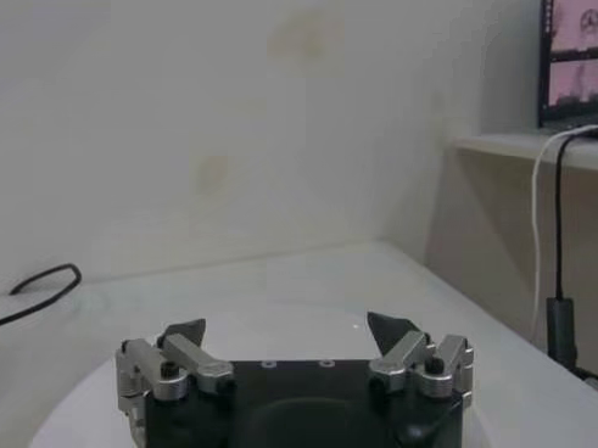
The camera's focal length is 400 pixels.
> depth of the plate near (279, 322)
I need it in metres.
0.424 metres
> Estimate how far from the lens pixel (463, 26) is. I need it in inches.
24.6 inches
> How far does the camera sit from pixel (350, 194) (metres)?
0.651 metres
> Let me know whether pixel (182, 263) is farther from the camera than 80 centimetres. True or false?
false
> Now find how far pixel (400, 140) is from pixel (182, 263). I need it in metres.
0.393 metres
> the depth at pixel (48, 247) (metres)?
0.563 metres
